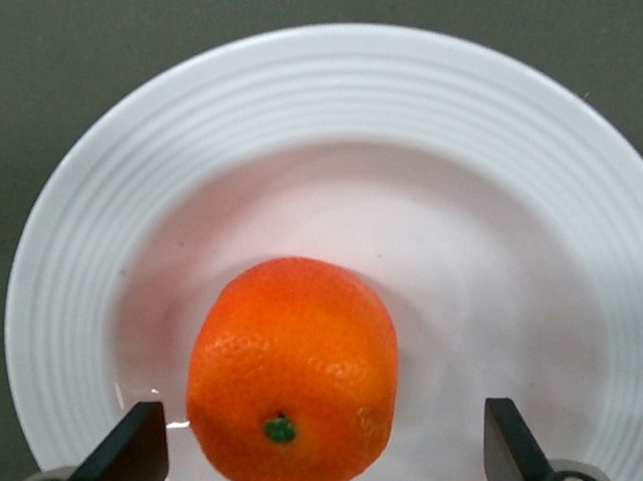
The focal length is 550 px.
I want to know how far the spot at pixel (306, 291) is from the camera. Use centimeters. 15.3
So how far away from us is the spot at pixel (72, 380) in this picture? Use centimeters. 18.4
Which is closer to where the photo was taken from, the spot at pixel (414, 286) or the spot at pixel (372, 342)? spot at pixel (372, 342)
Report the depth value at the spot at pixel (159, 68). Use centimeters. 18.4
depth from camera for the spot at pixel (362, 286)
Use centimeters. 17.1
